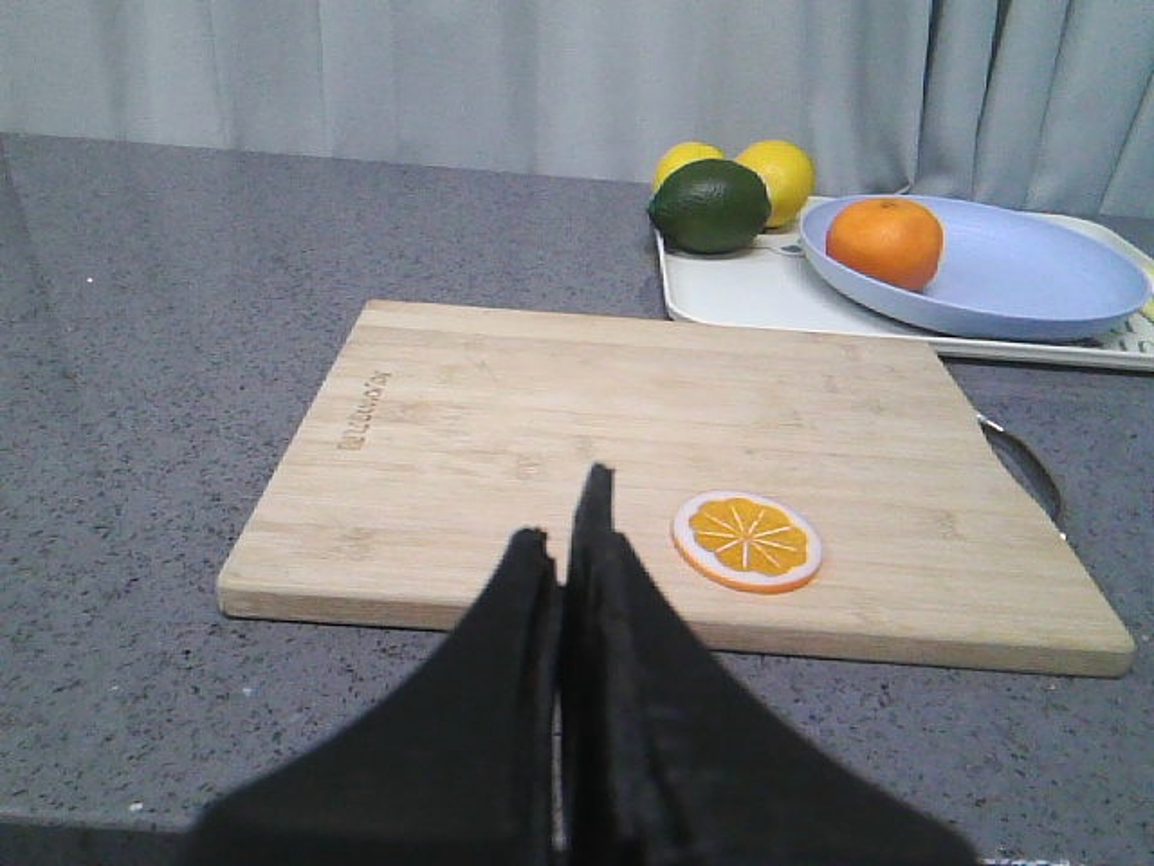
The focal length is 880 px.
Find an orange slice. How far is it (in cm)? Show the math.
Position in the image: (743, 540)
Edge pixels: (675, 518), (817, 565)
Size in the image = √((817 - 675)² + (565 - 518)²) = 150 px
Actual size ≈ 5.6 cm
Distance from the camera = focal length × actual size / size in the image = 880 × 5.6 / 150 = 32.9 cm
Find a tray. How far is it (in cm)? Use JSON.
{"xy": [760, 287], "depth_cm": 60.7}
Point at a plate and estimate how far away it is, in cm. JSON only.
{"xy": [1019, 278], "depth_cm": 65.3}
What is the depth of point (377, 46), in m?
0.742
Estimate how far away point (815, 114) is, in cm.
78.1
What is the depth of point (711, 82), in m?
0.759
